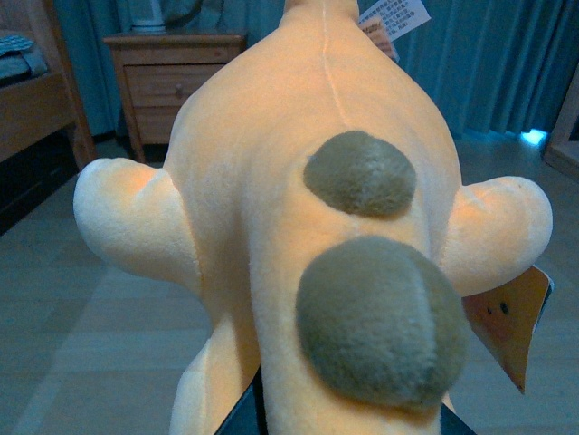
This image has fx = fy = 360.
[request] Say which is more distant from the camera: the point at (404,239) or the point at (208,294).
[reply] the point at (208,294)
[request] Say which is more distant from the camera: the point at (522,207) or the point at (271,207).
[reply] the point at (522,207)
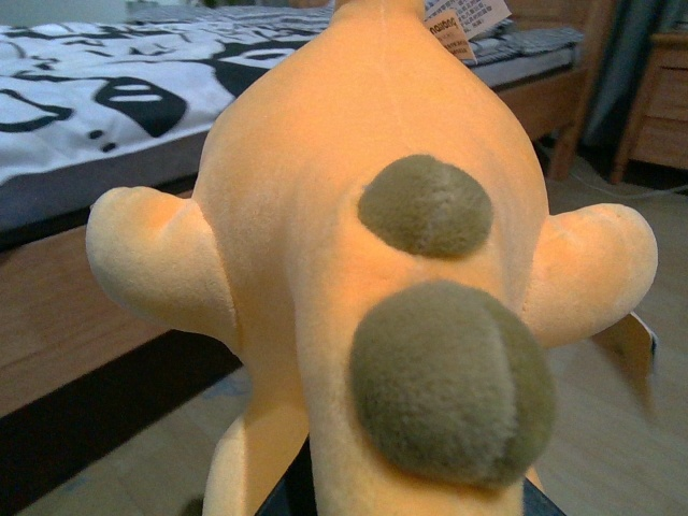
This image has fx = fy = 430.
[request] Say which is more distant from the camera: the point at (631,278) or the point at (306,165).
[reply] the point at (631,278)
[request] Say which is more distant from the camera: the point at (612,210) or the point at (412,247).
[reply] the point at (612,210)
